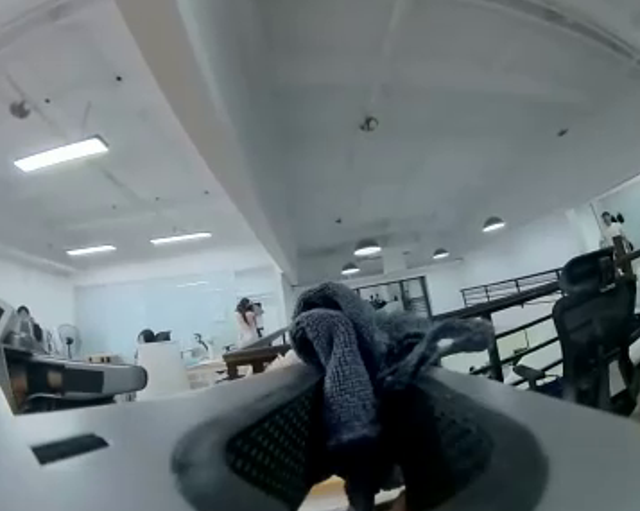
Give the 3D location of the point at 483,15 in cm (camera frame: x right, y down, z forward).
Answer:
(142.7, -222.0, 164.6)

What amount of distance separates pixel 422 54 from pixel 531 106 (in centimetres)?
209.1

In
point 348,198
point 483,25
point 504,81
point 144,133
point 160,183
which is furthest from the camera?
point 348,198

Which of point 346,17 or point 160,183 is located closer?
point 346,17

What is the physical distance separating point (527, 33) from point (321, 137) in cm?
276.6

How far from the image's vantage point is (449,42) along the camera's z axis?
6.587 ft

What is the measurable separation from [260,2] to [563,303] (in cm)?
273.1

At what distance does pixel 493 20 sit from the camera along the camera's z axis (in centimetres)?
167.7

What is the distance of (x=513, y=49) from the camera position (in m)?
1.97

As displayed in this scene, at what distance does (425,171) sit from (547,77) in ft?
8.26

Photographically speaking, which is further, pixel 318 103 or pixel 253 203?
pixel 318 103

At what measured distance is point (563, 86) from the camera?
7.706 feet

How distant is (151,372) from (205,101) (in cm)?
109.3

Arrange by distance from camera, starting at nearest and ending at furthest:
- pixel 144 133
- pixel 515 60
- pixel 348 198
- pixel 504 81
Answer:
pixel 515 60, pixel 504 81, pixel 144 133, pixel 348 198

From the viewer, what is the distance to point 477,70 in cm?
233.2

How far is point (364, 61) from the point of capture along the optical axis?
228.9cm

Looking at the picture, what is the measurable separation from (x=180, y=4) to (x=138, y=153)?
3374mm

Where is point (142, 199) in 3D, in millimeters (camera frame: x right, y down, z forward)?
(-3149, -907, 4427)

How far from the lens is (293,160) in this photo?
12.667ft

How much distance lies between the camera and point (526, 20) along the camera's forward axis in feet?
5.23

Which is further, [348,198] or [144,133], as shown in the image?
[348,198]

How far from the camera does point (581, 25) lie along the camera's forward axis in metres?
1.39

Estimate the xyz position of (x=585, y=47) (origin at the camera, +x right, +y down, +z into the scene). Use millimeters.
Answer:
(3012, -2413, 1683)
